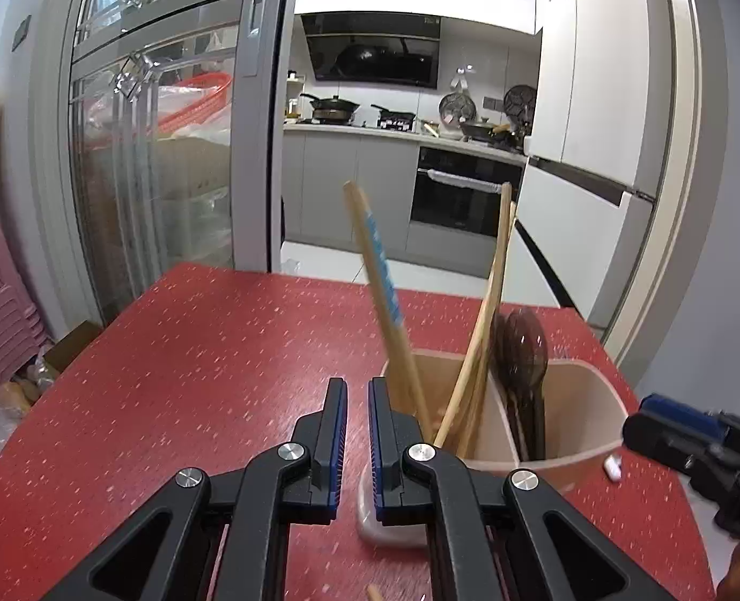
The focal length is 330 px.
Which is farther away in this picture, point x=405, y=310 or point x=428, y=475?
That would be point x=405, y=310.
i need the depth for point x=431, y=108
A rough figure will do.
Looks like 2.00 meters.
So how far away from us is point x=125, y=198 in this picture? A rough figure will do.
Its depth is about 0.58 meters.
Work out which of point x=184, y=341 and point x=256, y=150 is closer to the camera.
Closer: point x=184, y=341
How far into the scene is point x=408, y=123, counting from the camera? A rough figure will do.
1.88 meters, roughly.
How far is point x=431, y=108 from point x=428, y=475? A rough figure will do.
2.40 meters or so.
